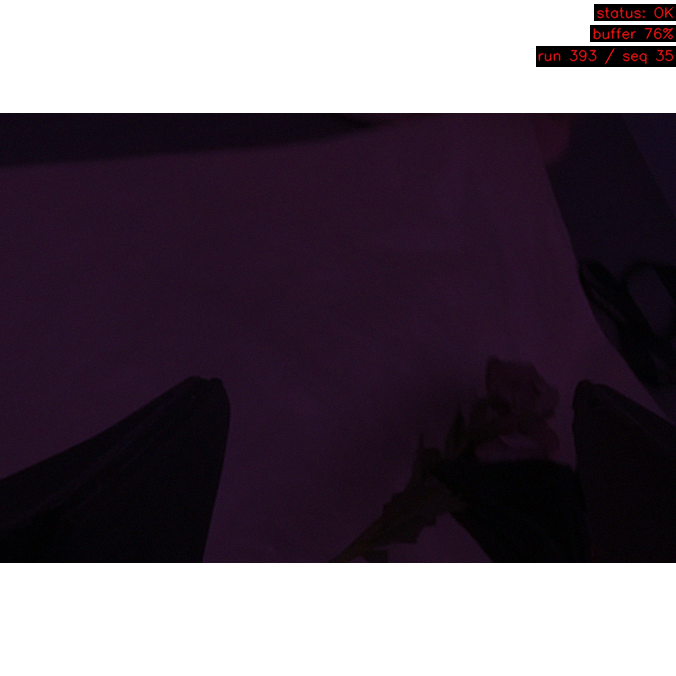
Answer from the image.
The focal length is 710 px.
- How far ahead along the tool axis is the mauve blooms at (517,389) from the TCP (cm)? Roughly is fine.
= 19
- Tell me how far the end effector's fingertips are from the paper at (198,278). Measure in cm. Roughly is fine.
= 42
